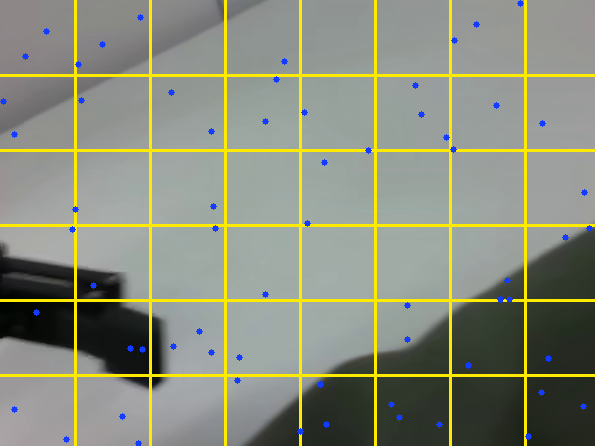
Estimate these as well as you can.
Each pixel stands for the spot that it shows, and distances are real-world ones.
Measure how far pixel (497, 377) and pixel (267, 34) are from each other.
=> ~45.9 centimeters
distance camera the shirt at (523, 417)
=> ~23.0 centimeters
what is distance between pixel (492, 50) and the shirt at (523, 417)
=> ~33.4 centimeters
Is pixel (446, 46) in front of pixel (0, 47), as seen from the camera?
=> Yes
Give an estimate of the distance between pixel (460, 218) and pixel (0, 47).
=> ~43.2 centimeters
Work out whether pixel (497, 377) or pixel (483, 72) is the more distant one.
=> Pixel (483, 72)
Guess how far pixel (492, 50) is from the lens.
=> ~51.5 centimeters
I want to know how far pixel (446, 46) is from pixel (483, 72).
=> ~5.2 centimeters
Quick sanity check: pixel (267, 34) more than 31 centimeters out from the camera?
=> Yes
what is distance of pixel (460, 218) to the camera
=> ~39.2 centimeters
